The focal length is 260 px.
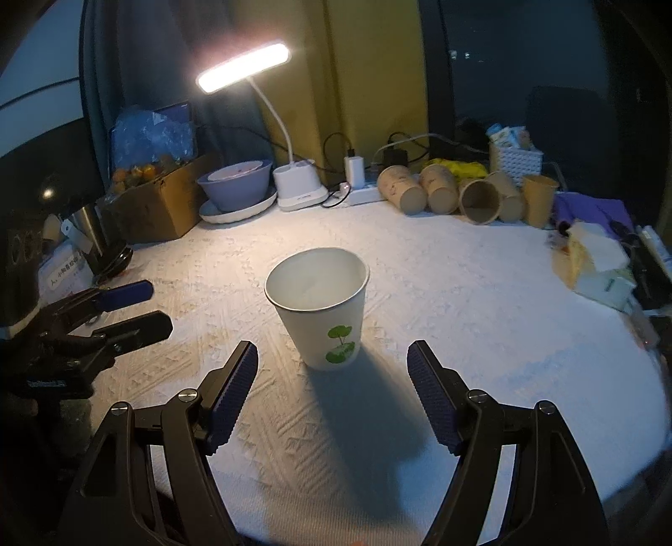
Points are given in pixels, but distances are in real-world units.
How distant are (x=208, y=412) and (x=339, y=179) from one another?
53.4cm

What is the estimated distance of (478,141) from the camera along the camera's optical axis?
1.571 feet

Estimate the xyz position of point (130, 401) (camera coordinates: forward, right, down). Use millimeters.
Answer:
(175, -203, 126)

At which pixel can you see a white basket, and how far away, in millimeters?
(515,158), 357 millimeters

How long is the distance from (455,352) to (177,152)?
2.046 ft

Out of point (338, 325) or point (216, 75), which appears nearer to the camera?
point (338, 325)

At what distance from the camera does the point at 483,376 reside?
17.0 centimetres

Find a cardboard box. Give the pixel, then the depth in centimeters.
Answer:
(156, 202), 39.6 centimeters

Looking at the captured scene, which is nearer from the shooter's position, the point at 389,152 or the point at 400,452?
the point at 400,452

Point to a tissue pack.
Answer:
(601, 265)

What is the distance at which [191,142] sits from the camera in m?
0.483

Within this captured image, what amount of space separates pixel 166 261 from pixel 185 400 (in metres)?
0.406

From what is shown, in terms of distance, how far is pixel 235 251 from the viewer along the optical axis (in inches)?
15.03

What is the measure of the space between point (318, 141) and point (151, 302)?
1.410 feet

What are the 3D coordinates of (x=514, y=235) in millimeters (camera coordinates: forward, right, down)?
(326, 280, -62)

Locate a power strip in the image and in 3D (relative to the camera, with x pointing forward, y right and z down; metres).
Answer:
(366, 193), at (0.471, 0.061, -0.154)

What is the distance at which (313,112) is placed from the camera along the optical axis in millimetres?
445

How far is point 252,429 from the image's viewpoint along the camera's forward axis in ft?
0.534

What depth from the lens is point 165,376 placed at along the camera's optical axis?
20.2 centimetres

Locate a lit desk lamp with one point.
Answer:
(294, 185)

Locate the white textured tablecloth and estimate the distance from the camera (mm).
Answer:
(420, 294), 260 mm

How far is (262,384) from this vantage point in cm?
19.7

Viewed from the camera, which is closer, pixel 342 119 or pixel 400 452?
pixel 400 452
